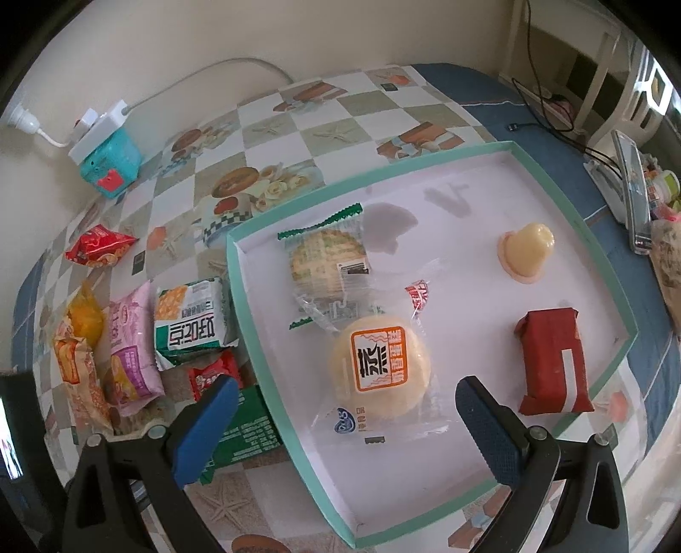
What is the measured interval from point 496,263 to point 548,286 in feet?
0.177

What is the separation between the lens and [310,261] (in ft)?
0.545

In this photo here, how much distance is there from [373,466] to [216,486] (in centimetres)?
11.8

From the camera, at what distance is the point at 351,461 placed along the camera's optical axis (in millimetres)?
143

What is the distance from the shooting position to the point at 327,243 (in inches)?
6.69

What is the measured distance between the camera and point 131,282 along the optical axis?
0.669 feet

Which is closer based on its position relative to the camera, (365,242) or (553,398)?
(553,398)

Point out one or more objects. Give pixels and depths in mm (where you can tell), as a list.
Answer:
- green-edged biscuit pack [327,259]: 166 mm
- stand [608,190]
- round steamed cake [380,368]: 118 mm
- red packet [552,361]: 122 mm
- red bag [98,247]
- teal-rimmed white tray [242,272]: 178 mm

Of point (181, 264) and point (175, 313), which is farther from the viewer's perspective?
point (181, 264)

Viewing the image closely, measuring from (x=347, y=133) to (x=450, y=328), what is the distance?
8.78 inches

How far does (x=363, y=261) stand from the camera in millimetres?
164

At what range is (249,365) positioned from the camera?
17.0cm

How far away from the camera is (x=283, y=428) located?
0.129 meters

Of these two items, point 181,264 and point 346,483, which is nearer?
point 346,483

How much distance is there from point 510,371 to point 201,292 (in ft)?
0.734

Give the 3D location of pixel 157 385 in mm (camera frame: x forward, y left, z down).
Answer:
(149, 139, 63)

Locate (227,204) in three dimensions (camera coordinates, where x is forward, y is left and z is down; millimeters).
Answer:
(221, 113, -91)

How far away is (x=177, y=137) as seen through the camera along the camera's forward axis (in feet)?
0.939
